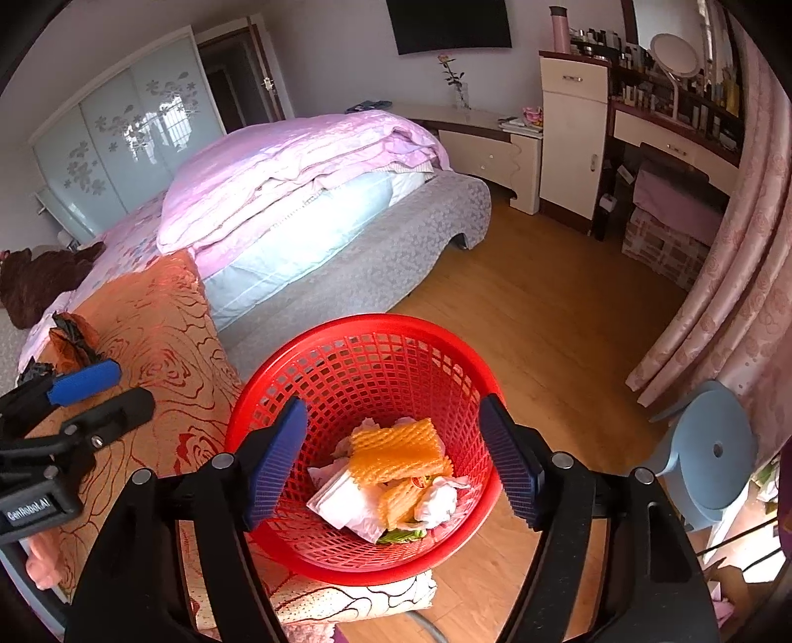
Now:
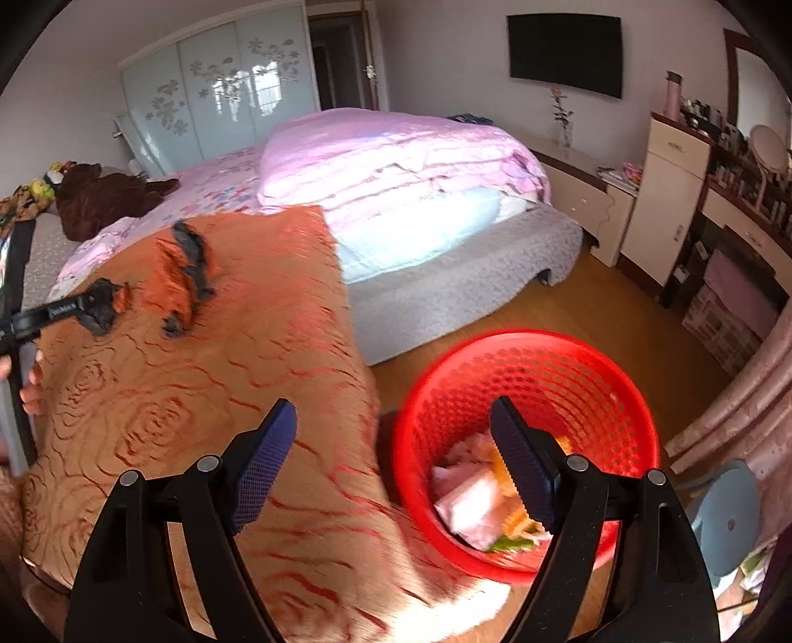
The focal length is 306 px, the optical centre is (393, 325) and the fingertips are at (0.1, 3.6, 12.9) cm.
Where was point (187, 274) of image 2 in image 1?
[79, 348]
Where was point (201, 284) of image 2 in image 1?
[91, 352]
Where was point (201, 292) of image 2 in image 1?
[93, 358]
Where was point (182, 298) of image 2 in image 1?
[77, 369]
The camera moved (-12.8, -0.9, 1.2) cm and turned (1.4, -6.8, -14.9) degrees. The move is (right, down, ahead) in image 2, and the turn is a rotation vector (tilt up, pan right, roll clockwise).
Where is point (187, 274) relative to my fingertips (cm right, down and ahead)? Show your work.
In image 1: (79, 348)
Lens distortion: too large to triangulate
Depth by eye ~ 20.9 cm
Right of the camera ~ -17.0 cm
Down from the camera ~ -4.2 cm
Offset = (right, down, depth) - fingertips = (-17.0, -4.2, 20.9) - (0.1, 3.6, 12.9) = (-17.1, -7.8, 8.0) cm
Between the fingers? no
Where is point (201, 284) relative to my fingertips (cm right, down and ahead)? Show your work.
In image 1: (91, 352)
Lens distortion: too large to triangulate
Depth by eye ~ 22.7 cm
Right of the camera ~ -16.7 cm
Down from the camera ~ -3.6 cm
Offset = (right, down, depth) - fingertips = (-16.7, -3.6, 22.7) - (0.1, 3.6, 12.9) = (-16.8, -7.2, 9.8) cm
Between the fingers? no
